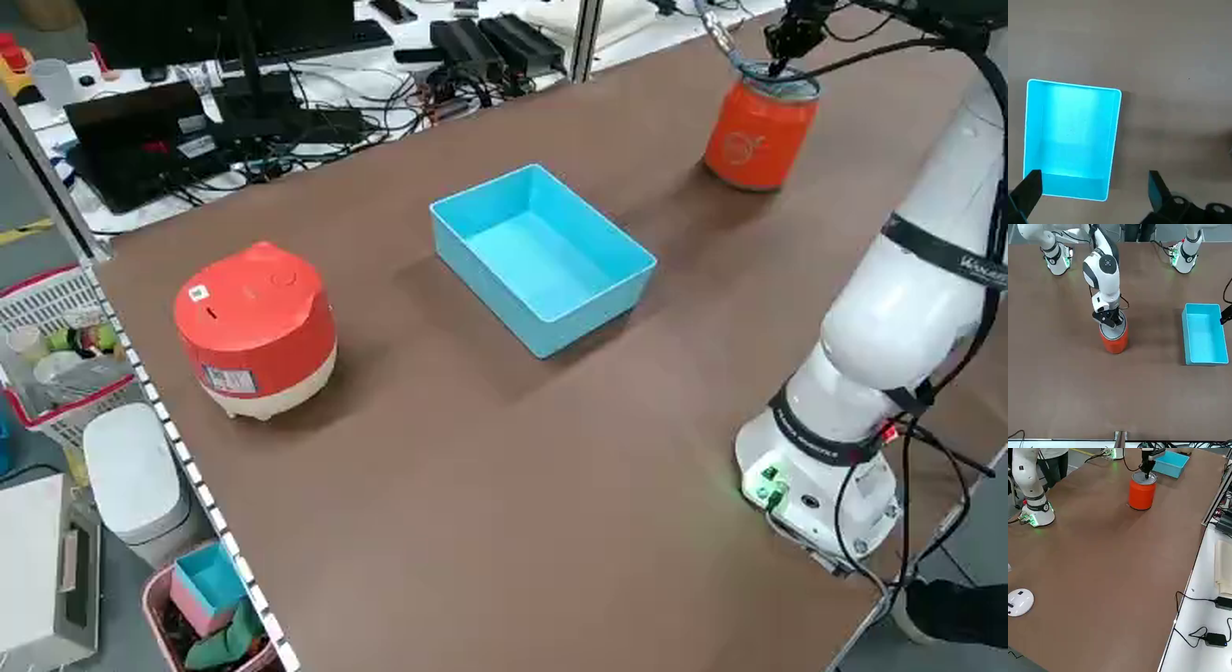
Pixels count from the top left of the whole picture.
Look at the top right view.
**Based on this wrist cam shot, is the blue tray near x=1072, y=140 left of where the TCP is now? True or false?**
True

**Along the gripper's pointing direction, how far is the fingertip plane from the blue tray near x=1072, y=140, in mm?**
Around 422 mm

